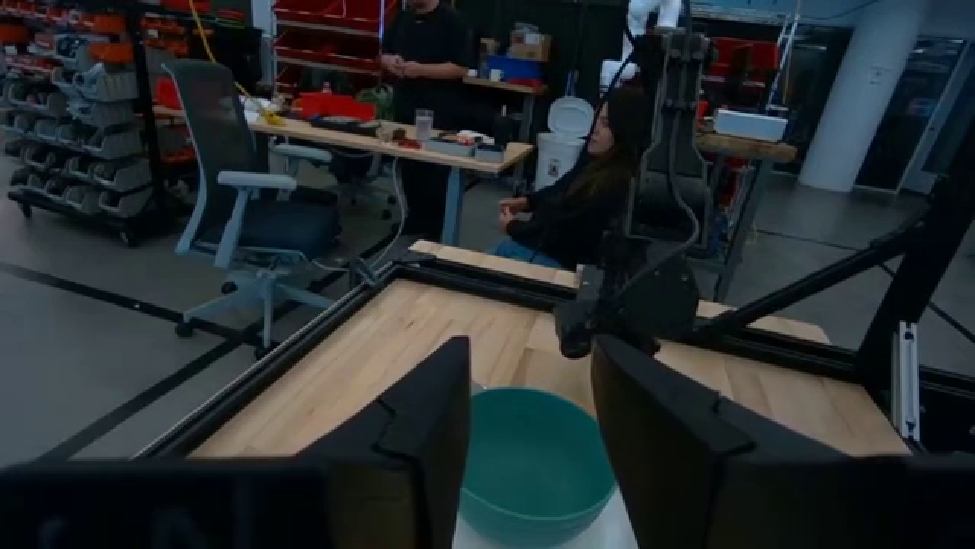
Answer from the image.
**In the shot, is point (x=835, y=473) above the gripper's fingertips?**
no

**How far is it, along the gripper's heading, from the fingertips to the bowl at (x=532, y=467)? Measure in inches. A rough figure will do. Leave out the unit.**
11

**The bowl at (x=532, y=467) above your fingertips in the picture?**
no

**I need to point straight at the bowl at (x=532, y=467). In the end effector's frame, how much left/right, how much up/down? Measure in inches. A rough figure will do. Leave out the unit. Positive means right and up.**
(1, -10)

